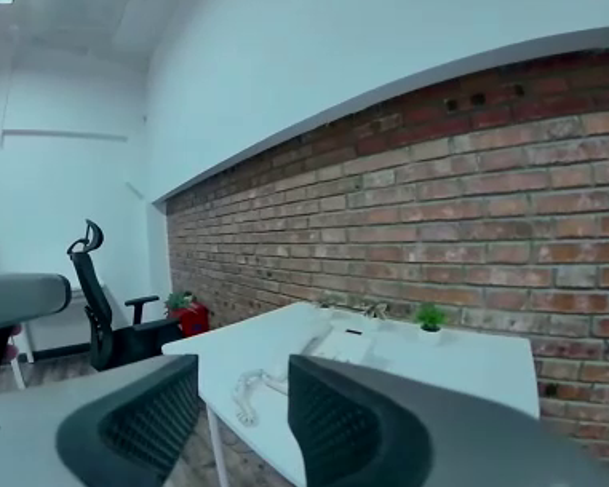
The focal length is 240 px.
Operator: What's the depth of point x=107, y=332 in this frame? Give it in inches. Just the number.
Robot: 34.6
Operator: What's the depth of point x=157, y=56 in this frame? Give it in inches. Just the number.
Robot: 66.7
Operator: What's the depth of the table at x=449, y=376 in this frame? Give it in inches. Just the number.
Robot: 17.3
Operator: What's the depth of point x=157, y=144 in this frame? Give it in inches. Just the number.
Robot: 66.5
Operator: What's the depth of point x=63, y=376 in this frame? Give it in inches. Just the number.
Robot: 43.9
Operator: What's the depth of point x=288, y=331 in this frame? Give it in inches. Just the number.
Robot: 27.9
